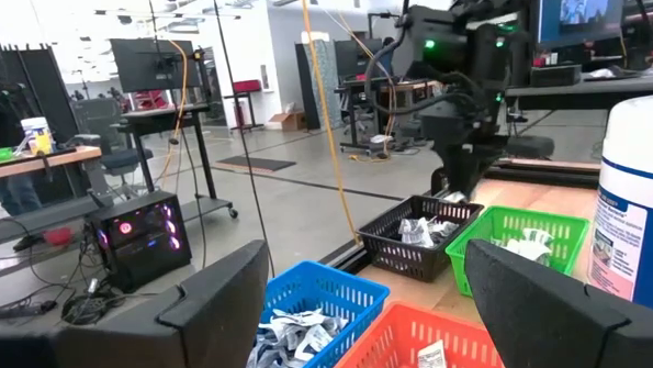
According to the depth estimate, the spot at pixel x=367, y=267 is 1.5 ft from the camera.
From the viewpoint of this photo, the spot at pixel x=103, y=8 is 13.7 ft away.
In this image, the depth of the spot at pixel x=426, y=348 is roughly 0.9 ft.
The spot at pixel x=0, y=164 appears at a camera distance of 5.5 ft.
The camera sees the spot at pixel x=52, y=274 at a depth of 6.9 ft.
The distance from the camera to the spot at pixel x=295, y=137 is 16.5 ft.
